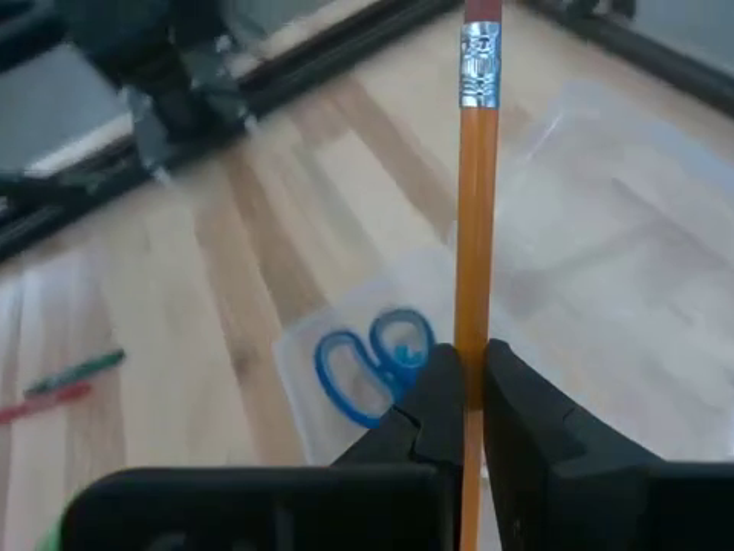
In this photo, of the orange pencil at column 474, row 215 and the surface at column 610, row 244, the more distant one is the surface at column 610, row 244.
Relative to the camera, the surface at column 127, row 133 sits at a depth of 60.9 centimetres.
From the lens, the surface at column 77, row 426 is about 38.7 centimetres away.
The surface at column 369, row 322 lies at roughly 34.9 centimetres from the camera.
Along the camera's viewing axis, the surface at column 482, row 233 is 9.6 centimetres out.
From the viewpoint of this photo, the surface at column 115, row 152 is 58.2 centimetres away.
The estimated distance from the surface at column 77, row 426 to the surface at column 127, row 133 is 35.9 centimetres.
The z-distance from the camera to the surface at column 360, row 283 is 37.3 centimetres.
